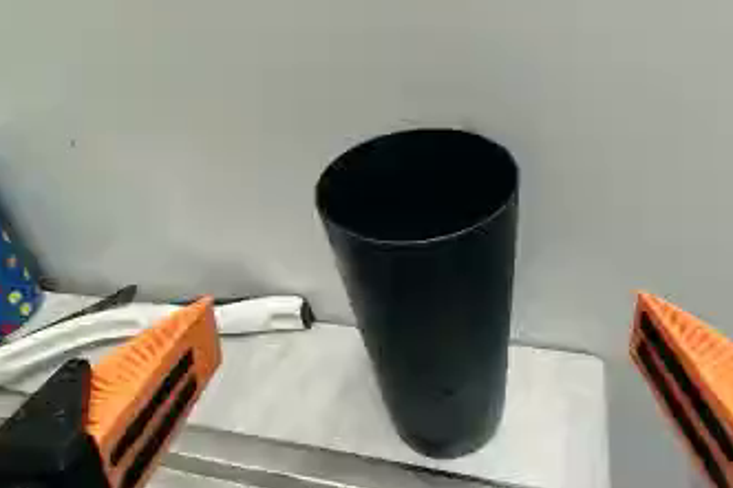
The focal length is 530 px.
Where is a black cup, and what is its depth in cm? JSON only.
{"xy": [416, 204], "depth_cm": 27.9}
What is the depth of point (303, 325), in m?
0.38
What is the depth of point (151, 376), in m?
0.14
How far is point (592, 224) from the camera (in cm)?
28.5
